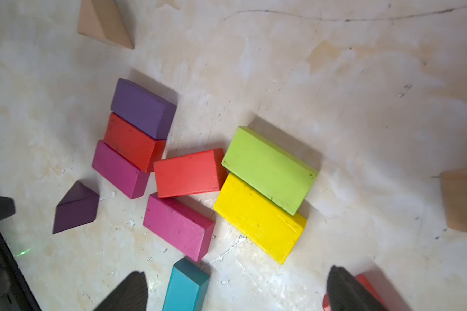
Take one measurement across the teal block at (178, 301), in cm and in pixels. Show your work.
Physical span: about 3.3 cm
Edges: (165, 298), (201, 308)
Apparent span = sqrt((201 - 165)^2 + (308 - 298)^2) = 37 px
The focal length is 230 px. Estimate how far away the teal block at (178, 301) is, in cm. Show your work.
Distance from the camera = focal length * physical span / apparent span = 230 * 3.3 / 37 = 20.5 cm
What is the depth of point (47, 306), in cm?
31.0
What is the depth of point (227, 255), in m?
0.190
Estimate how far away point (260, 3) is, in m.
0.170
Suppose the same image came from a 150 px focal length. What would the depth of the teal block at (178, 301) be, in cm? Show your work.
Distance from the camera = focal length * physical span / apparent span = 150 * 3.3 / 37 = 13.4 cm
